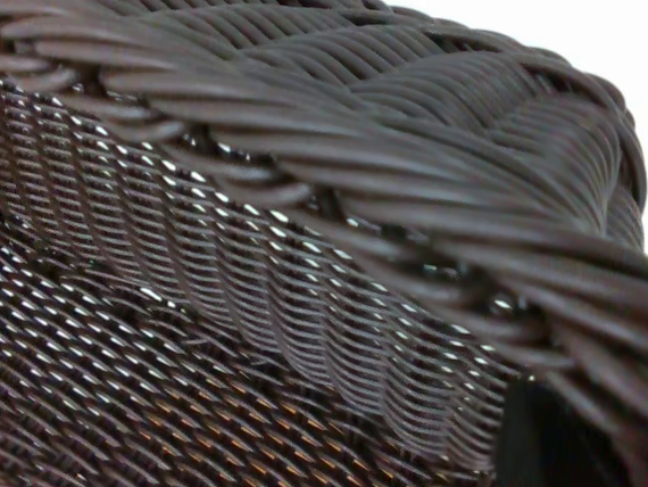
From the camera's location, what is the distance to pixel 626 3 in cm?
36.5

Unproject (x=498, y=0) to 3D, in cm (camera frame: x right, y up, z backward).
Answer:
(10.4, 14.5, -41.7)

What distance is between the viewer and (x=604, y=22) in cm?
37.3

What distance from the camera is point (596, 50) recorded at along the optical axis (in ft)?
1.24

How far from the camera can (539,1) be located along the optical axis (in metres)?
0.40

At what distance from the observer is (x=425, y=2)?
17.91 inches

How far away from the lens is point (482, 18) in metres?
0.43

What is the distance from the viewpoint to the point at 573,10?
0.39m

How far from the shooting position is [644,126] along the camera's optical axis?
361 mm

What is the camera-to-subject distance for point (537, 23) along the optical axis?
0.40 metres
